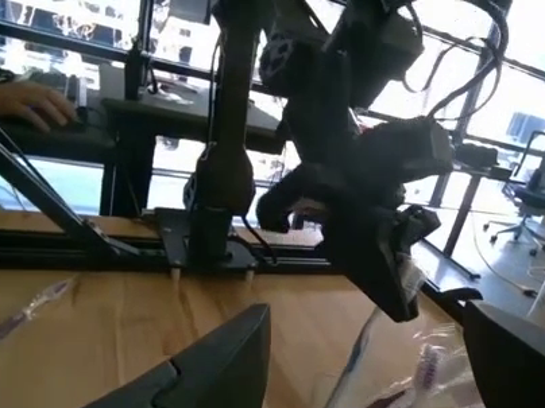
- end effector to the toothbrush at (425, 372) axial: 15 centimeters.
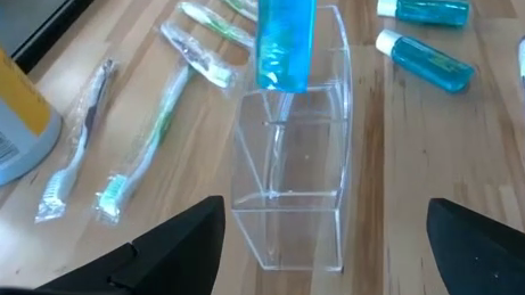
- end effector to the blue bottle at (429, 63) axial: 24 centimeters.
